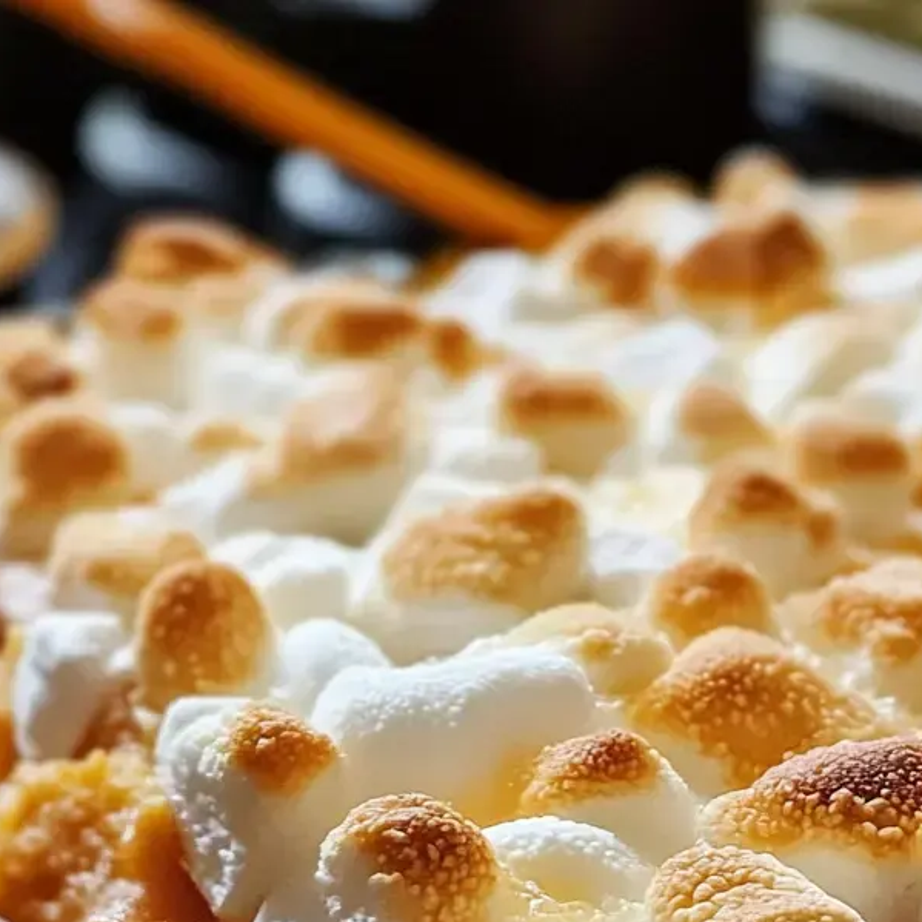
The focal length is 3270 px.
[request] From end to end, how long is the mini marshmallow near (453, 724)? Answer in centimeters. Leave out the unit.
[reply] 1.7
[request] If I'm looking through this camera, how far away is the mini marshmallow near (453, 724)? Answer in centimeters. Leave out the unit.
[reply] 20.6
